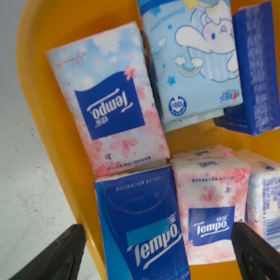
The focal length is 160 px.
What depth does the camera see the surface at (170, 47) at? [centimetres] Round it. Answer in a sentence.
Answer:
The surface at (170, 47) lies at roughly 8 cm from the camera.
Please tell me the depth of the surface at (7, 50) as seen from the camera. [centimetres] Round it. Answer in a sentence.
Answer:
The surface at (7, 50) has a depth from the camera of 13 cm.
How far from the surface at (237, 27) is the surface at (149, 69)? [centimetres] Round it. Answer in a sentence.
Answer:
The estimated distance from the surface at (237, 27) to the surface at (149, 69) is 5 cm.
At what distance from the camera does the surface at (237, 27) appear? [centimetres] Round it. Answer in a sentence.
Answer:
Relative to the camera, the surface at (237, 27) sits at a depth of 9 cm.
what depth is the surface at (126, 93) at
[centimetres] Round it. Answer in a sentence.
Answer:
The camera is separated from the surface at (126, 93) by 9 cm.
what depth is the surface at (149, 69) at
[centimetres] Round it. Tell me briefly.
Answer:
The surface at (149, 69) sits 9 cm from the camera.
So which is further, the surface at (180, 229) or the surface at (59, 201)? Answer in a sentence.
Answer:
Looking at the surface at (180, 229) and the surface at (59, 201), the one further back is the surface at (59, 201).
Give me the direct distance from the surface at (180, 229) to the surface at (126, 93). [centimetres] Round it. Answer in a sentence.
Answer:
Measured in 3D, the distance from the surface at (180, 229) to the surface at (126, 93) is 8 cm.
